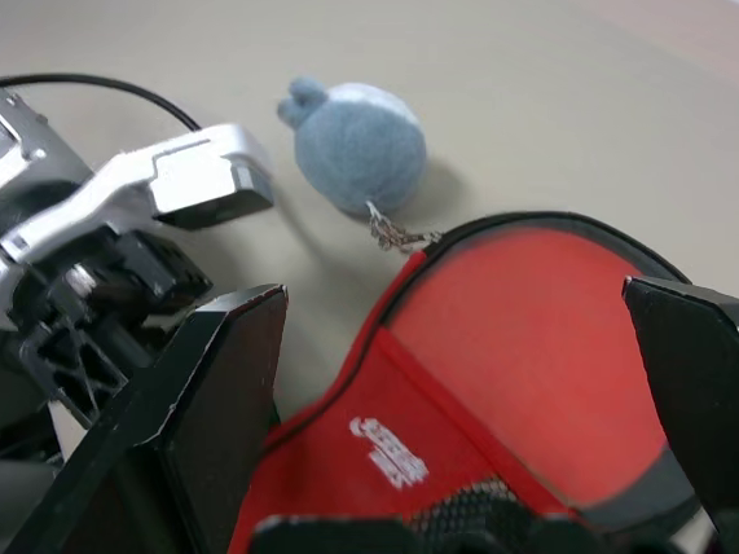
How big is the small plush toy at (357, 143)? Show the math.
Actual size ≈ 7.4 cm
Endpoints: (336, 87), (385, 213)
Apparent size = √((385 - 336)² + (213 - 87)²) = 135 px
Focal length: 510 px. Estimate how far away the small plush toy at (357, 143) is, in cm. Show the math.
Distance = focal length · actual size / apparent size = 510 · 7.4 / 135 = 28.0 cm
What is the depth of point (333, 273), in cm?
28.6
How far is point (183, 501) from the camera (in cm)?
6.1
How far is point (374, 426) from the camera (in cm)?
21.4
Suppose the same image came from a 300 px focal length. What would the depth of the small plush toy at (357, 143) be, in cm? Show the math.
Distance = focal length · actual size / apparent size = 300 · 7.4 / 135 = 16.4 cm
